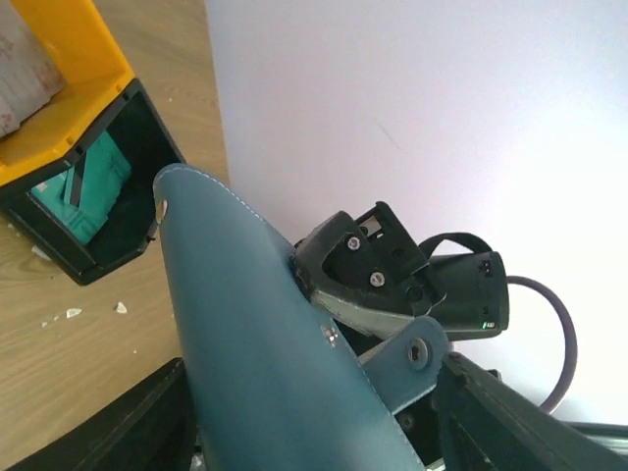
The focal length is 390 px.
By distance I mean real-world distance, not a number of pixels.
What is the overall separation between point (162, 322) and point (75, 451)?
515 mm

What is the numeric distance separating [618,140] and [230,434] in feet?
2.462

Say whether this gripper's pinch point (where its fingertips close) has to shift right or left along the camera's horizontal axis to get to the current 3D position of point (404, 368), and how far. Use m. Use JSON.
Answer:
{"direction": "right", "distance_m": 0.028}

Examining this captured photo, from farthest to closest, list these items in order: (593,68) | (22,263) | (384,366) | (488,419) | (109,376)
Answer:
(593,68) > (109,376) > (22,263) > (384,366) > (488,419)

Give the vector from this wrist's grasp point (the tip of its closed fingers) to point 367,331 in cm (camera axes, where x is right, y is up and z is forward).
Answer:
(2.4, -0.7, 7.7)

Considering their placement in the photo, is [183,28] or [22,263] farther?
[183,28]

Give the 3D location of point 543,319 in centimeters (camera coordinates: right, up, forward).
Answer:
(41.9, -14.5, 69.3)

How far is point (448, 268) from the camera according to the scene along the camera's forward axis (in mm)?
266

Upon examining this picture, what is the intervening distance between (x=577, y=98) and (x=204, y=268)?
728 mm

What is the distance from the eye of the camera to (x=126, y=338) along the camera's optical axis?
46.5 centimetres

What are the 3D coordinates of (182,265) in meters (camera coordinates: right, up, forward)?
(-0.033, -0.006, 0.096)

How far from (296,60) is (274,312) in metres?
0.730

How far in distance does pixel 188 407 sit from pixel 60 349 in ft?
1.204

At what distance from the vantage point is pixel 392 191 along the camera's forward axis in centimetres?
72.9

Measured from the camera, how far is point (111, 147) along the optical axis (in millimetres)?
443

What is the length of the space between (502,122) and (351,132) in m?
0.264

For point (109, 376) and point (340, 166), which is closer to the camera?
point (109, 376)

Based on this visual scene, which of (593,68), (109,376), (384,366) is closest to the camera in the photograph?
(384,366)

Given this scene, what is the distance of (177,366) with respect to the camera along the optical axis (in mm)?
87

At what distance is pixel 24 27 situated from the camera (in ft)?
1.161

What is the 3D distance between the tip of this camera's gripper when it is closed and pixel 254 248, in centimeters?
3.8

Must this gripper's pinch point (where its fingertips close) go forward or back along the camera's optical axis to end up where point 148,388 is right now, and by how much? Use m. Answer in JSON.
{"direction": "back", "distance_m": 0.021}

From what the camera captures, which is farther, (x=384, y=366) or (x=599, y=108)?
(x=599, y=108)

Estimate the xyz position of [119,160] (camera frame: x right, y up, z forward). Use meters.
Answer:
(-0.230, 0.094, 0.454)

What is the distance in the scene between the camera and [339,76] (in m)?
0.718

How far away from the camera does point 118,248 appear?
1.277 feet

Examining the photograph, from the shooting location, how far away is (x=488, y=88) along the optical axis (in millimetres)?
657
